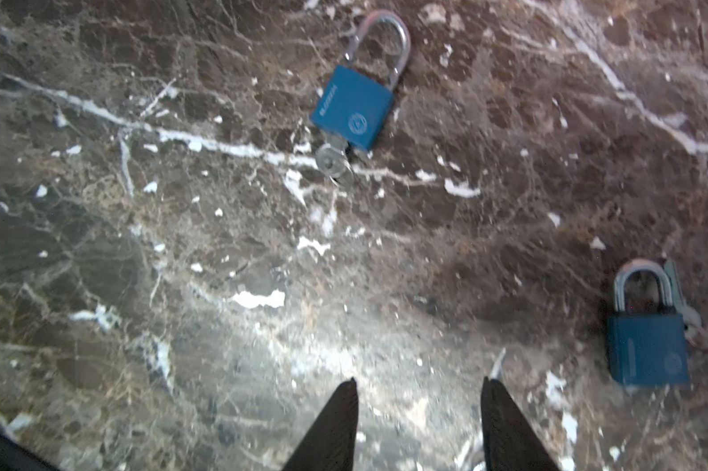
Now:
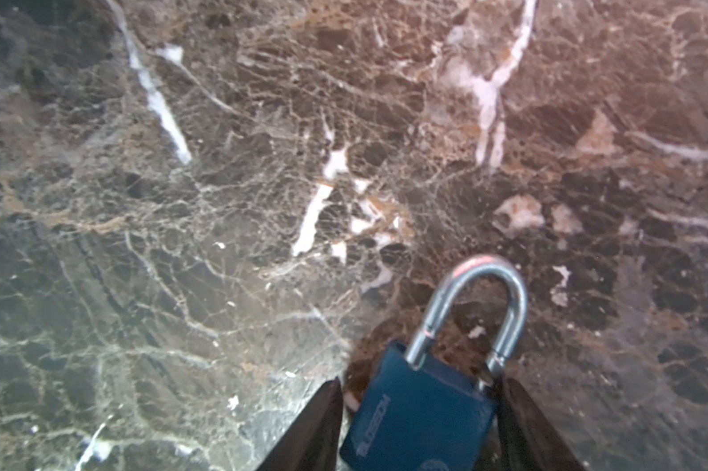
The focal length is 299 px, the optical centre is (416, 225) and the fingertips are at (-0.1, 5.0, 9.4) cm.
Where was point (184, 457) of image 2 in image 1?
[220, 105]
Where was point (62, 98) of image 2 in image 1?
out of view
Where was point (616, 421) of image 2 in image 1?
[457, 128]
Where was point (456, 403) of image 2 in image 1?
[373, 91]
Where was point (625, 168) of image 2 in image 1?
[494, 2]
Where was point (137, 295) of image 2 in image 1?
[207, 11]
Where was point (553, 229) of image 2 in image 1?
[449, 26]
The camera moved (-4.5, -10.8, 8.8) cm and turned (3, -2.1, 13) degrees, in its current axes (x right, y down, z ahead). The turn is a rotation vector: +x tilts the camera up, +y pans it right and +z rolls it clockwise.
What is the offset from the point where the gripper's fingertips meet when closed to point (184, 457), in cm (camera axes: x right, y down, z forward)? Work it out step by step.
In image 1: (220, 105)
Lens distortion: small, but non-square pixels can throw off triangulation
Depth by eye ≈ 10.5 cm
Right of the camera ≈ -8.2 cm
Down from the camera ≈ 7.7 cm
Offset = (right, down, depth) - fingertips = (-8.2, 7.7, 10.5) - (-0.1, 5.0, 9.4) = (-8.1, 2.7, 1.1) cm
If I closed now, would that point be between the fingertips? no
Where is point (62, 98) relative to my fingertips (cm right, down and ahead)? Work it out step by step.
In image 1: out of view, so can't triangulate
Depth by eye ≈ 11.9 cm
Right of the camera ≈ -14.1 cm
Down from the camera ≈ -4.8 cm
Offset = (right, down, depth) - fingertips = (-14.1, -4.8, 11.9) - (-0.1, 5.0, 9.4) = (-14.0, -9.8, 2.5) cm
If I closed now, would that point be between the fingertips? no
